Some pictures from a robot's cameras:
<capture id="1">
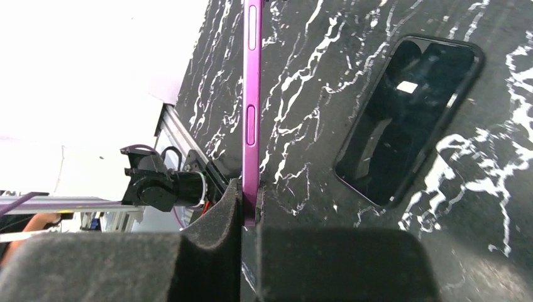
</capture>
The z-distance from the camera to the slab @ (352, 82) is 29.4 centimetres.
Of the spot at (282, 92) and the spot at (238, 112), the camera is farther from the spot at (238, 112).
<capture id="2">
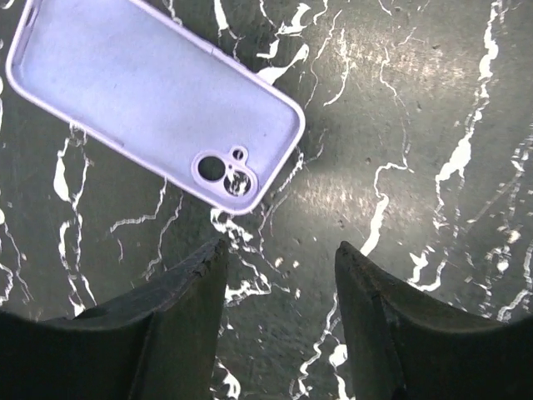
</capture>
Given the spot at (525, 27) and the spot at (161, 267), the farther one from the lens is the spot at (161, 267).
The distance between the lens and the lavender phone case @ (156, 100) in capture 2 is 20.3 centimetres.
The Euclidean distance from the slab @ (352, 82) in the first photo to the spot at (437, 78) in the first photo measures 8.9 centimetres.
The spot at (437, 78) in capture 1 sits 22.0 centimetres from the camera.
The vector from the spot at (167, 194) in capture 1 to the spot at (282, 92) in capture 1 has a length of 23.5 centimetres.
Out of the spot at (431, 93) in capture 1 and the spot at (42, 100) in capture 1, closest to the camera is the spot at (431, 93) in capture 1.
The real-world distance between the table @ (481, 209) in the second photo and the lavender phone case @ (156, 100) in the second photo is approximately 20.6 centimetres.
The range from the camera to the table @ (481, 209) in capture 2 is 21.8 centimetres.
